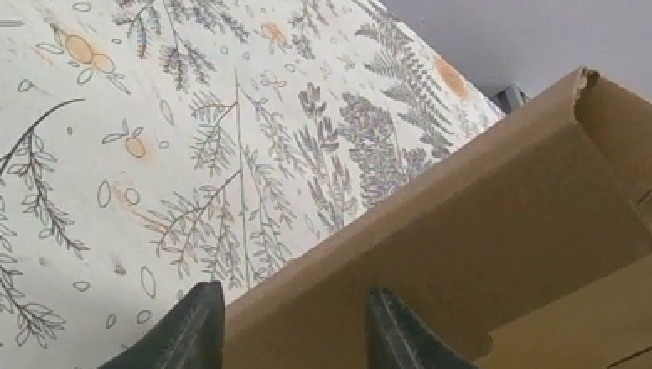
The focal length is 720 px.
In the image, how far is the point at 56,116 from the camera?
0.232 meters

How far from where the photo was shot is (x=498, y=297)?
0.474ft

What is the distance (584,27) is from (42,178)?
569mm

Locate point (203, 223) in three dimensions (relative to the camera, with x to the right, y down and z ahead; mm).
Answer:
(-44, 14, 257)

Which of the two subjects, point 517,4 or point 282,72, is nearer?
point 282,72

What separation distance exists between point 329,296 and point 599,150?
0.195 feet

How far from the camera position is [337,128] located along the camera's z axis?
0.378m

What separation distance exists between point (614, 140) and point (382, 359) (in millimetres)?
59

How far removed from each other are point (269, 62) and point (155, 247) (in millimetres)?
156

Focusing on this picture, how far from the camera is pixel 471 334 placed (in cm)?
14.9

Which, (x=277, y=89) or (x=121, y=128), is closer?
(x=121, y=128)

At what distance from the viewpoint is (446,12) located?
64.0cm

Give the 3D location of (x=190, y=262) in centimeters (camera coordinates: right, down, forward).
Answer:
(-4.6, 2.6, 24.1)

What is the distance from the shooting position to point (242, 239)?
10.56 inches

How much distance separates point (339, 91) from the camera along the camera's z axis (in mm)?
403

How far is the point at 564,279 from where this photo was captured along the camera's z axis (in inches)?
5.48

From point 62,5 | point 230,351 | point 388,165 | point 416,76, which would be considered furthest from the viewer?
point 416,76

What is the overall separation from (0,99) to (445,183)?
14.9cm

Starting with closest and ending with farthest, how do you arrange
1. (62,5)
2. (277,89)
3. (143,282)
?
1. (143,282)
2. (62,5)
3. (277,89)

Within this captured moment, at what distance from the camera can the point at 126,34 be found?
28.7 cm

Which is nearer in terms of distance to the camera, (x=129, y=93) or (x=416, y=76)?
(x=129, y=93)

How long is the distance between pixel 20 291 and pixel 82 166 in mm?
54

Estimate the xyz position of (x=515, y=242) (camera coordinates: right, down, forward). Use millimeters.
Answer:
(36, 11, 138)
